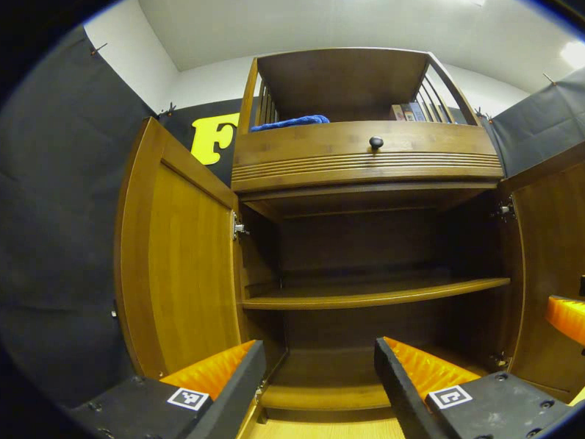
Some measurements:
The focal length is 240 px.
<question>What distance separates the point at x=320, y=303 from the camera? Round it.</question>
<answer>Its depth is about 0.38 m.</answer>
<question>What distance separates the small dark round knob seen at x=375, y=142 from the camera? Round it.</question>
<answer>Its depth is about 0.40 m.</answer>
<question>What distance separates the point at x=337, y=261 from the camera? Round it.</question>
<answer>Its depth is about 0.76 m.</answer>
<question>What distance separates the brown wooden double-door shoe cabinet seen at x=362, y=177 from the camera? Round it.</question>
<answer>Its depth is about 0.41 m.</answer>
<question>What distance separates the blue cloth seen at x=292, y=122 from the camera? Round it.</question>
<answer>Its depth is about 0.52 m.</answer>
